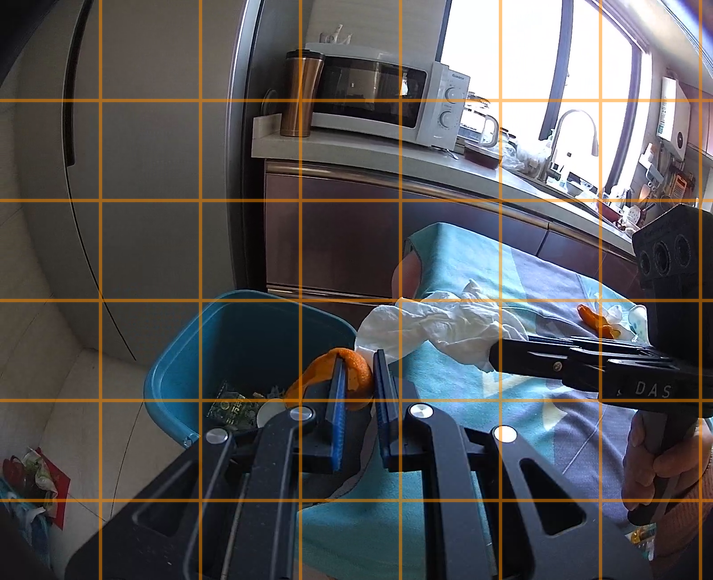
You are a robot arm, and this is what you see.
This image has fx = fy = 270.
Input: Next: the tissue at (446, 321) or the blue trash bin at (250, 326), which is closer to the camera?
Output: The tissue
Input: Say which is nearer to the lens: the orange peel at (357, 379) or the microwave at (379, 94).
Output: The orange peel
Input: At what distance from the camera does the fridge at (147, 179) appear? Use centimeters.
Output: 39.9 centimeters
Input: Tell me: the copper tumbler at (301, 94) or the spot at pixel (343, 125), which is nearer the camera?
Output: The copper tumbler at (301, 94)
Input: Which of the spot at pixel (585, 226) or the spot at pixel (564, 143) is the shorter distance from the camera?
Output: The spot at pixel (585, 226)
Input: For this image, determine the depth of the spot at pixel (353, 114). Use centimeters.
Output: 61.1 centimeters
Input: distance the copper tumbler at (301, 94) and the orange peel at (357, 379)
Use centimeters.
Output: 58.1 centimeters
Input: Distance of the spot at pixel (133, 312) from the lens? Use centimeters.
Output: 61.5 centimeters
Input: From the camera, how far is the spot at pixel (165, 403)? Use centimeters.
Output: 20.2 centimeters
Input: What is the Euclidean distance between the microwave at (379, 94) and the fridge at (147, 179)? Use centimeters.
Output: 57.8 centimeters
